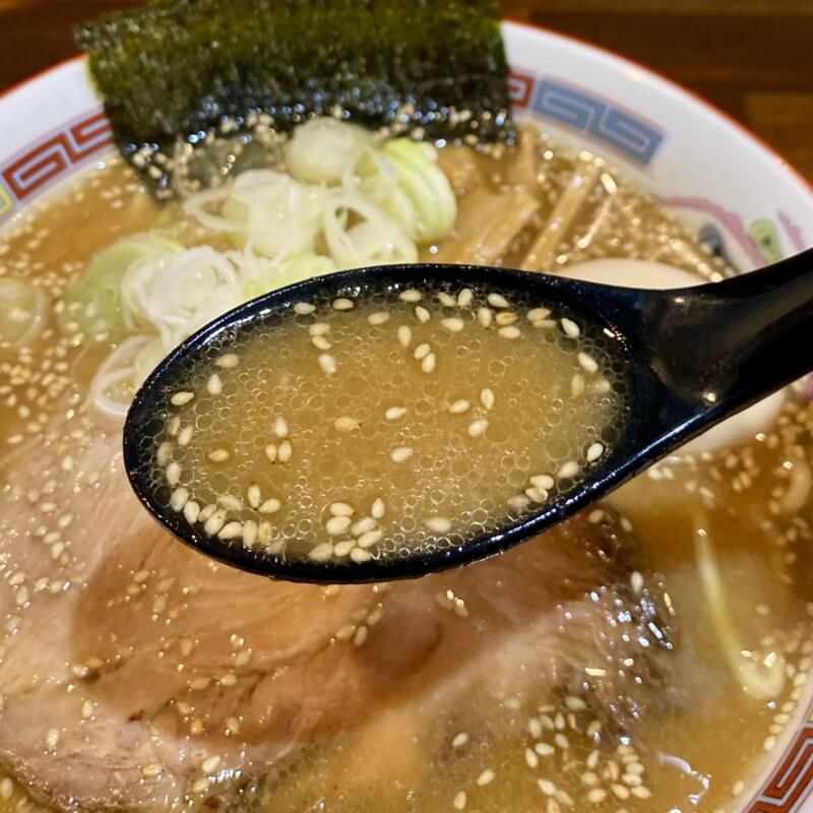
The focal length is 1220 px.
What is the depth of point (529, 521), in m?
0.18
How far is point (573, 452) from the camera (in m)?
0.18
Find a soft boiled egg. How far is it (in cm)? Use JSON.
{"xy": [669, 280], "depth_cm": 23.6}
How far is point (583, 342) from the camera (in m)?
0.19
